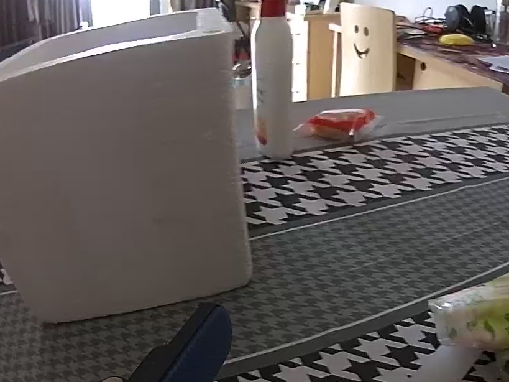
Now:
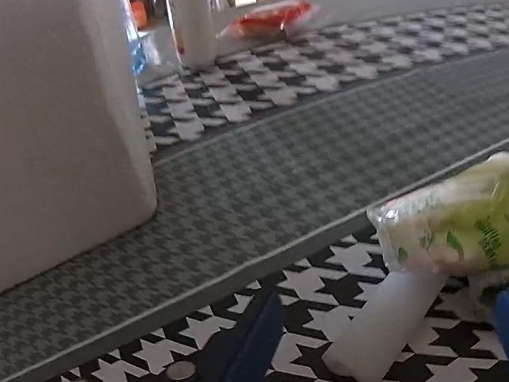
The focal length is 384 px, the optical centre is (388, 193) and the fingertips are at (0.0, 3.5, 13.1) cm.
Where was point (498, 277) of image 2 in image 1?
out of view
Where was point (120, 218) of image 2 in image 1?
[223, 279]
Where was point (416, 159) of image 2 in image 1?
[461, 264]
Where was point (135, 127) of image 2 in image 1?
[241, 205]
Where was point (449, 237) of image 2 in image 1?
[486, 323]
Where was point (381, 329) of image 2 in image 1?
out of view
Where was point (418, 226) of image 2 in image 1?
[466, 314]
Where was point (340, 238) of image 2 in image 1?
[402, 319]
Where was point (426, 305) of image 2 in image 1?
[463, 371]
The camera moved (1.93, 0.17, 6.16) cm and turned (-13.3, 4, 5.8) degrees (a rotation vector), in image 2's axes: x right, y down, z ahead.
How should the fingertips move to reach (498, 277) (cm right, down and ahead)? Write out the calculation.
Same point in image 1: out of view, so can't triangulate
Estimated depth ≈ 14.0 cm
Right of the camera ≈ 4.2 cm
Down from the camera ≈ 3.2 cm
Offset = (right, down, depth) − fingertips = (4.2, 3.2, 14.0) − (0.0, 3.5, 13.1) = (4.2, -0.3, 0.9) cm
Would closing now pinch that exact spot? maybe
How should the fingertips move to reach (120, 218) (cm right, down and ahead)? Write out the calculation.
Same point in image 1: (223, 279)
Lens distortion: too large to triangulate
Estimated depth ≈ 15.7 cm
Right of the camera ≈ -13.4 cm
Down from the camera ≈ 1.2 cm
Offset = (right, down, depth) − fingertips = (-13.4, 1.2, 15.7) − (0.0, 3.5, 13.1) = (-13.4, -2.3, 2.6) cm
Would closing now pinch that exact spot? no
